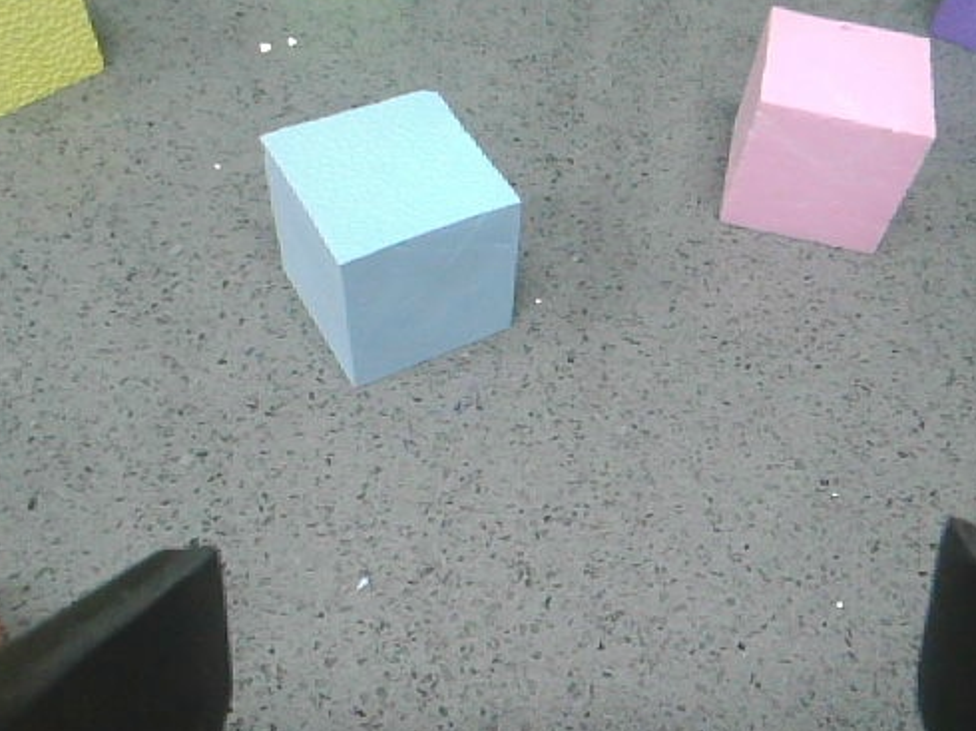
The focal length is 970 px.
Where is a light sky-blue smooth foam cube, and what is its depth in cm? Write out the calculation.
Pixel: (395, 214)
Endpoints: (354, 110), (447, 352)
Size in the image = √((447 − 354)² + (352 − 110)²) = 259 px
True size ≈ 8.3 cm
Distance from the camera = focal length × true size ÷ size in the image = 970 × 8.3 ÷ 259 = 31.1 cm
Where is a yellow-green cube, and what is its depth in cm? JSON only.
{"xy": [12, 26], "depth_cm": 35.9}
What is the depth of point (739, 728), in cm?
27.0
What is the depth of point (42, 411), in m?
0.304
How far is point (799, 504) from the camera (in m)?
0.315
